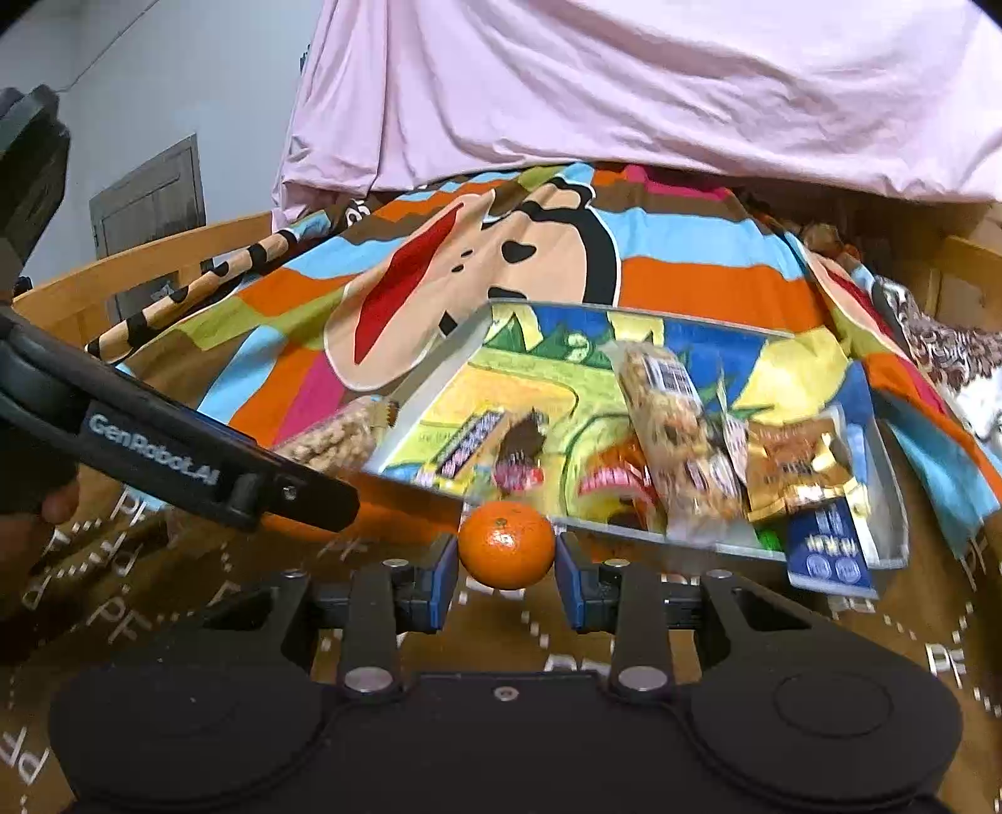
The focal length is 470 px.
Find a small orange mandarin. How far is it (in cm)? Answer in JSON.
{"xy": [506, 543], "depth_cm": 13.3}
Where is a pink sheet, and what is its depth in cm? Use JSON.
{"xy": [627, 94], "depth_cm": 52.6}
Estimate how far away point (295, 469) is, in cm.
12.1
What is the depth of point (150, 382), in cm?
30.9
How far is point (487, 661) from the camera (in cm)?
19.9
